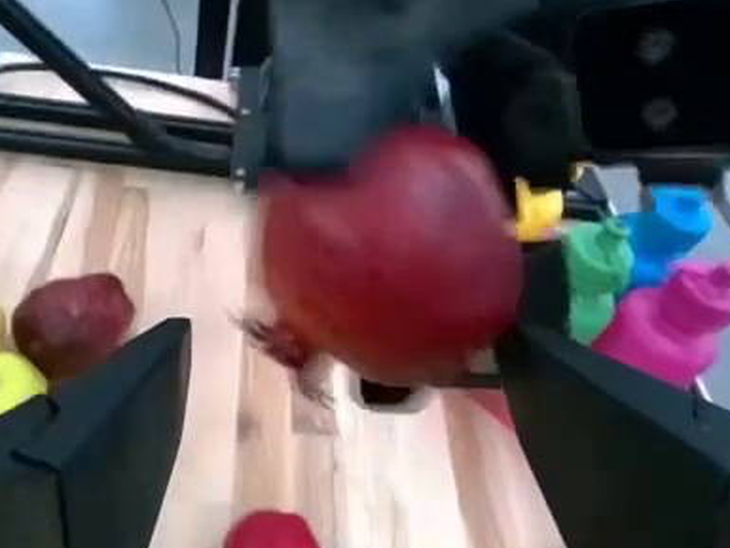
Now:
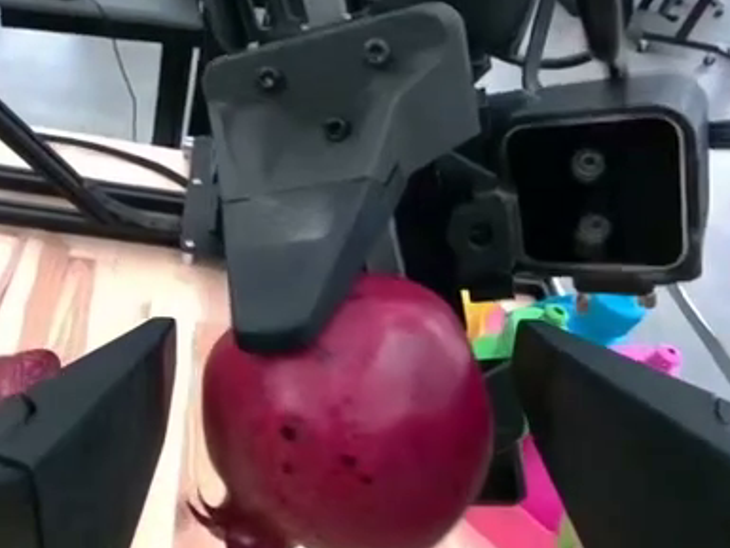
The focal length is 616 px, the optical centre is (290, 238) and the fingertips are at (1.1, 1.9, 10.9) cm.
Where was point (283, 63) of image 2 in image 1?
out of view
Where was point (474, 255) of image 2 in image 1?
[532, 141]
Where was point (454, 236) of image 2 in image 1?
[511, 121]
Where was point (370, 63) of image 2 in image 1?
out of view
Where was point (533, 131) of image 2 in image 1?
[601, 13]
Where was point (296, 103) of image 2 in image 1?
out of view
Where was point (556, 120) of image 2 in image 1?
[627, 1]
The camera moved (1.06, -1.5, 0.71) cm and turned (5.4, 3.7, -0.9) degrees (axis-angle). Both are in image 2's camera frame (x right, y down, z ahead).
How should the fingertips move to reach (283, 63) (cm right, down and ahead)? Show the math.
Same point in image 1: out of view, so can't triangulate
Depth by eye ~ 13.5 cm
Right of the camera = (x - centre x) * depth / focal length = (283 - 290) * 13.5 / 616 = -0.2 cm
Down from the camera = (y - centre y) * depth / focal length = (63 - 238) * 13.5 / 616 = -3.8 cm
From the fingertips = (right, down, depth) - fingertips = (-0.2, -3.8, 13.5) - (1.1, 1.9, 10.9) = (-1.3, -5.7, 2.6) cm
Would the fingertips close on that exact spot? no
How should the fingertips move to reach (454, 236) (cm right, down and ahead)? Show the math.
Same point in image 1: (511, 121)
Lens distortion: small
With the camera's turn undone = (511, 121) rotated by (-5.4, -3.7, 0.9) degrees = (466, 185)
Shift in y = 185 - 236 = -51 px
Pixels from centre = 185 - 238 = -53 px
Depth = (focal length * move down - pixels from centre * move ahead) / shift = (616 * (-1.5) - (-53) * 0.71) / (-51) = (-924 - (-37.63)) / (-51) = -886.37 / (-51) = 17.4 cm
Right of the camera = (x - centre x) * depth / focal length = (454 - 290) * 17.4 / 616 = 4.6 cm
Down from the camera = (y - centre y) * depth / focal length = (236 - 238) * 17.4 / 616 = -0.1 cm
From the fingertips = (right, down, depth) - fingertips = (4.6, -0.1, 17.4) - (1.1, 1.9, 10.9) = (3.5, -2.0, 6.5) cm
Would the fingertips close on that exact spot? no
